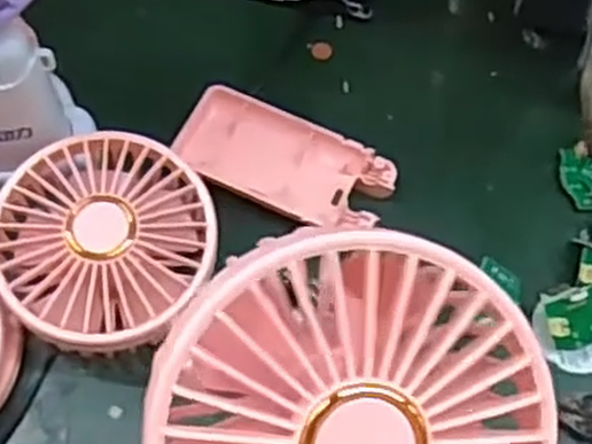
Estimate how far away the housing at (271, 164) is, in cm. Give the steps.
Opposite edges: (193, 110), (390, 196)
Physical size ≈ 9.7 cm
Size in the image = √((390 − 193)² + (196 − 110)²) = 215 px
Focal length ≈ 870 px
Depth = focal length × physical size ÷ size in the image = 870 × 9.7 ÷ 215 = 39.3 cm
